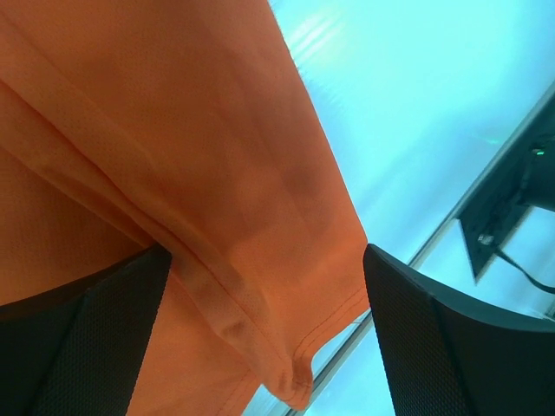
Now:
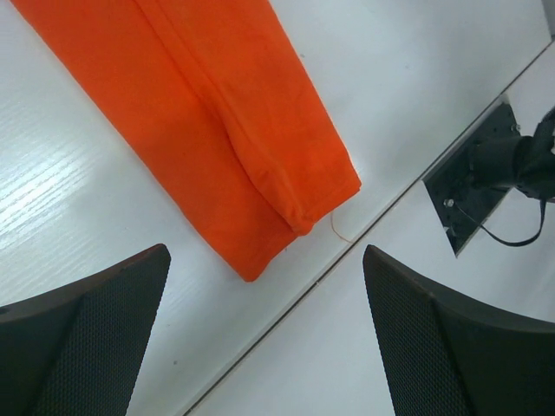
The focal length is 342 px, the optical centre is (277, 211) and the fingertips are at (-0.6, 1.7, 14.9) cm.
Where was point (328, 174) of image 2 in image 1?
[333, 284]
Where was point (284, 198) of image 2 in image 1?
[267, 363]
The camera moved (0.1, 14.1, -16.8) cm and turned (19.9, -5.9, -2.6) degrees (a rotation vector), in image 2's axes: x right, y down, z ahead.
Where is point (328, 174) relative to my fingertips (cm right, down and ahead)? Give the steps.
In image 1: (333, 284)
Lens distortion: small
Corrected for the turn = (333, 284) rotated by (-19.9, 5.9, 2.6) degrees = (375, 432)
Disparity in y = 432 − 174 = 258 px
Pixels from centre = 432 − 211 = 221 px
Depth = (focal length × move down − pixels from centre × move ahead) / disparity = (342 × 14.1 − 221 × (-16.8)) / 258 = (4822.2 − (-3712.8)) / 258 = 8535 / 258 = 33.1 cm
Right of the camera = (x − centre x) × depth / focal length = (328 − 277) × 33.1 / 342 = 4.9 cm
Down from the camera = (y − centre y) × depth / focal length = (174 − 211) × 33.1 / 342 = -3.6 cm
Offset = (right, down, depth) − fingertips = (4.9, -3.6, 33.1) − (-0.6, 1.7, 14.9) = (5.5, -5.3, 18.2) cm
Between the fingers? no
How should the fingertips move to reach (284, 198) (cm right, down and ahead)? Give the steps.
In image 1: (267, 363)
Lens distortion: small
Corrected for the turn = (267, 363) rotated by (-19.9, 5.9, 2.6) degrees = (293, 540)
Disparity in y = 540 − 198 = 342 px
Pixels from centre = 540 − 211 = 329 px
Depth = (focal length × move down − pixels from centre × move ahead) / disparity = (342 × 14.1 − 329 × (-16.8)) / 342 = (4822.2 − (-5527.2)) / 342 = 10349.4 / 342 = 30.3 cm
Right of the camera = (x − centre x) × depth / focal length = (284 − 277) × 30.3 / 342 = 0.6 cm
Down from the camera = (y − centre y) × depth / focal length = (198 − 211) × 30.3 / 342 = -1.2 cm
Offset = (right, down, depth) − fingertips = (0.6, -1.2, 30.3) − (-0.6, 1.7, 14.9) = (1.2, -2.9, 15.4) cm
Between the fingers? no
